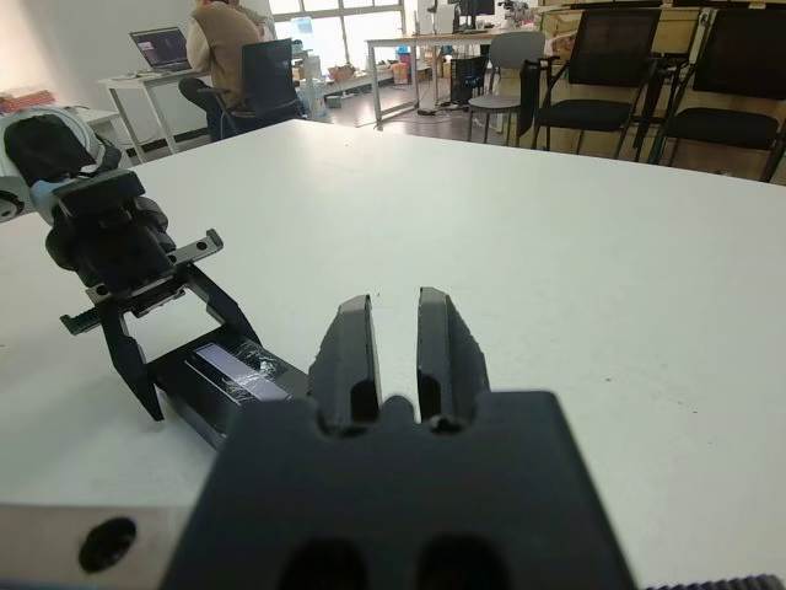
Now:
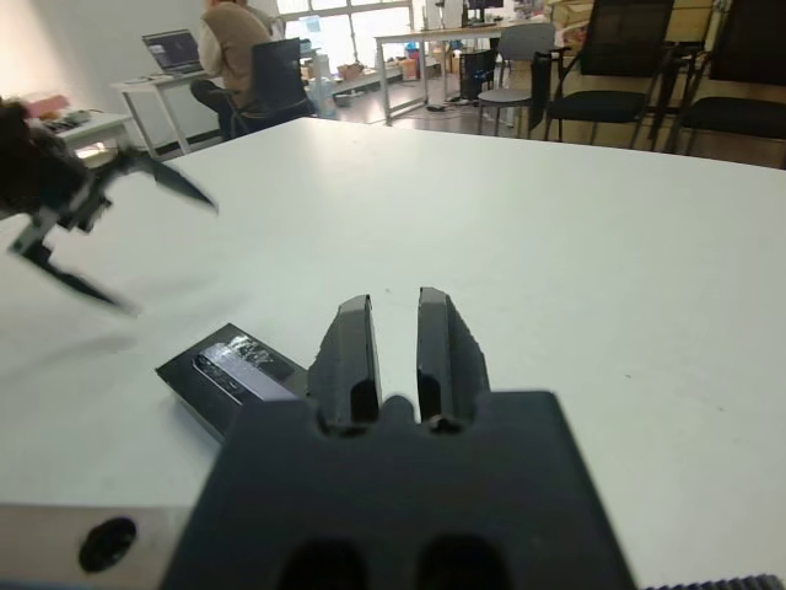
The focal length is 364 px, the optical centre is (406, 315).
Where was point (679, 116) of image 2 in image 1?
[663, 125]
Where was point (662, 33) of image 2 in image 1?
[648, 45]
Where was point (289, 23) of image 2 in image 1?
[280, 24]
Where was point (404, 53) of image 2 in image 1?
[396, 57]
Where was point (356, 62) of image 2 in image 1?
[348, 64]
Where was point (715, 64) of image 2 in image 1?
[699, 76]
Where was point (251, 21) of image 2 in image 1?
[241, 21]
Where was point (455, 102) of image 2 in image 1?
[445, 107]
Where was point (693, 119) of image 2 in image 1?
[677, 129]
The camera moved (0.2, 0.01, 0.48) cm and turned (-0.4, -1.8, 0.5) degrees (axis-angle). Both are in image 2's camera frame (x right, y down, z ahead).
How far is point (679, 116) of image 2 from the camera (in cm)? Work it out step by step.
Same point in image 1: (663, 125)
Lens distortion: small
Without the rotation = (663, 125) rotated by (0.4, 1.8, -0.5) degrees = (680, 115)
Parallax in x = 680 − 679 = 1 px, too small to triangulate
Depth by eye ≈ 186.2 cm
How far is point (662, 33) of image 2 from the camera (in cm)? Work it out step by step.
Same point in image 1: (648, 45)
Lens distortion: small
Without the rotation = (648, 45) rotated by (0.4, 1.8, -0.5) degrees = (664, 33)
Parallax in x = 664 − 662 = 2 px, too small to triangulate
Depth by eye ≈ 191.9 cm
